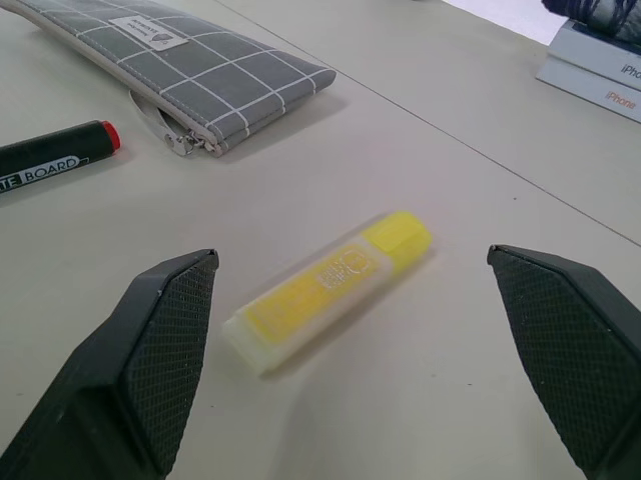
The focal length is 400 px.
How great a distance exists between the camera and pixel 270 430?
137 millimetres

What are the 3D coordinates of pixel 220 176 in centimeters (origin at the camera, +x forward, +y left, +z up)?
(24.0, 5.8, 3.8)

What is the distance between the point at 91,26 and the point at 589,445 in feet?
1.180

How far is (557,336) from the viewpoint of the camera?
74 millimetres

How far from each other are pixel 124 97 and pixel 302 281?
21.3 cm

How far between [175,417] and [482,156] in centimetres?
30.8

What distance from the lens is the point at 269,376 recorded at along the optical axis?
15.1 cm

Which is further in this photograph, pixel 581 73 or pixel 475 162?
pixel 581 73

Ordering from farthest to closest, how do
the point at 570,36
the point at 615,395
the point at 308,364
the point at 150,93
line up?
the point at 570,36, the point at 150,93, the point at 308,364, the point at 615,395

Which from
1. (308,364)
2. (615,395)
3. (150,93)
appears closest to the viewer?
(615,395)

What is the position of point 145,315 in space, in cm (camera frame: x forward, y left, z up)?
(6.4, 2.8, -1.2)

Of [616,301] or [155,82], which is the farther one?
[155,82]

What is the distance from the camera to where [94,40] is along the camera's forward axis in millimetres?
271

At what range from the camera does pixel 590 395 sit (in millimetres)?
65

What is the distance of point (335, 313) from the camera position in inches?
6.49

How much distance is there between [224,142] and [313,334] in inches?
5.47

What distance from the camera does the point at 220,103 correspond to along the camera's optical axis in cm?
24.8

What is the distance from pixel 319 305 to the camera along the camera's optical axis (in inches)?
6.42

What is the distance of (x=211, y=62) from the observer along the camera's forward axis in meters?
0.288

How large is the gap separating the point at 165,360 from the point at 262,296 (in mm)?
93

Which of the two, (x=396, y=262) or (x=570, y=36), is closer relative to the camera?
(x=396, y=262)

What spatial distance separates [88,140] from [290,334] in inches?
6.65

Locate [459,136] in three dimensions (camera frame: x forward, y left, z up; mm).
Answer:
(331, -120, 87)
